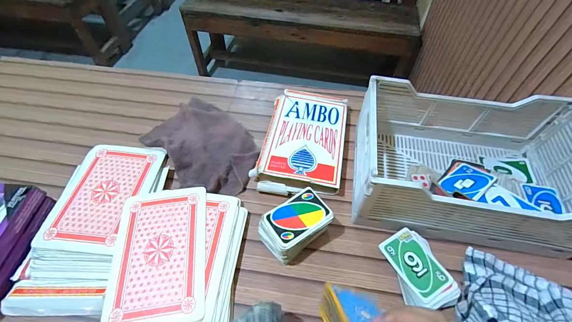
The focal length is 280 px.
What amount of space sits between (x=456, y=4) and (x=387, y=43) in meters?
0.419

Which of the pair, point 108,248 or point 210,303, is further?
point 108,248

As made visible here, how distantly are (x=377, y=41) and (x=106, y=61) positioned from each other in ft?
5.697

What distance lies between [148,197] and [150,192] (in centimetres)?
1.1

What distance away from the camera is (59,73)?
0.706 metres

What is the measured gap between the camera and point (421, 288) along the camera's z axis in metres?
0.351

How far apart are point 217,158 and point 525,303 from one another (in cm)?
46.3

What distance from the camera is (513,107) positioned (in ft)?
1.440

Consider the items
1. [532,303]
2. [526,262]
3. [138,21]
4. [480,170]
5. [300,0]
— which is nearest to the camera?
[532,303]

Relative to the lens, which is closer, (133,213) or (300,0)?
(133,213)

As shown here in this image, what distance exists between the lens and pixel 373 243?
40.5 centimetres

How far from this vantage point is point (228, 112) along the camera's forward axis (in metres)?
0.558

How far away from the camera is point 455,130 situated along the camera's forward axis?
50.0 cm

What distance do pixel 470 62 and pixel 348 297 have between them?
33.56 inches

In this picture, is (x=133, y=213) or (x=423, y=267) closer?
(x=423, y=267)

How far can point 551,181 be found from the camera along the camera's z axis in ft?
1.440

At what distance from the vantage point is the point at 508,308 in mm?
327

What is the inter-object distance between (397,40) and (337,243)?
1320 millimetres

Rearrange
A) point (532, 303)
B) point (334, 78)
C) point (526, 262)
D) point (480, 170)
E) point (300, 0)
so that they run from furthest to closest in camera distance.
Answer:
point (334, 78) > point (300, 0) > point (480, 170) > point (526, 262) > point (532, 303)

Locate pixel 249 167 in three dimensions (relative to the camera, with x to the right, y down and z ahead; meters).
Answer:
(-0.062, 0.010, 0.477)

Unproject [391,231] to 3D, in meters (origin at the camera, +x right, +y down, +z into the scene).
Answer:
(0.152, 0.103, 0.407)

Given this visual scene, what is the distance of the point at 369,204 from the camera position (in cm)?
37.4

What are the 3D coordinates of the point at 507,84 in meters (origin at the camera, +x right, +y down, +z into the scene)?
(0.510, -0.175, 0.646)
